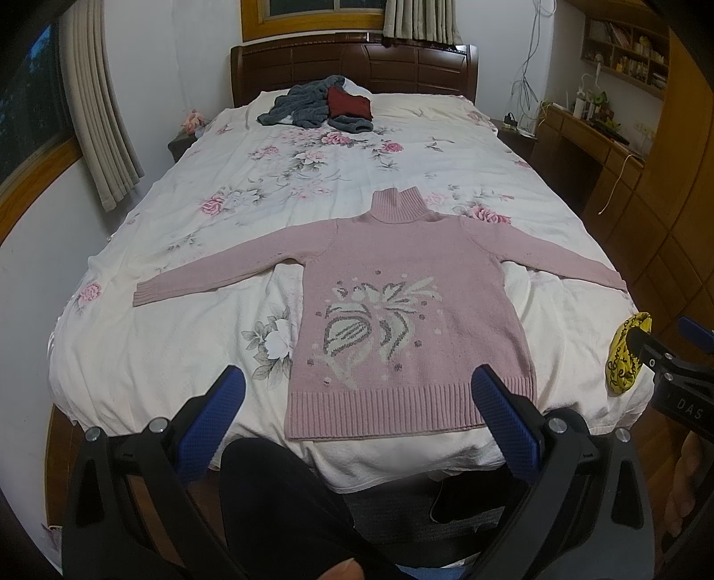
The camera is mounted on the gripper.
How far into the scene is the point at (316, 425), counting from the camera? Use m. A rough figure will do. 0.38
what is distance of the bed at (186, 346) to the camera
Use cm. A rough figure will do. 43
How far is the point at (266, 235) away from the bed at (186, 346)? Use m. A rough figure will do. 0.34
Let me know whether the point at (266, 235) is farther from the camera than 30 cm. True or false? true
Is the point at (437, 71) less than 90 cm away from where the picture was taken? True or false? false
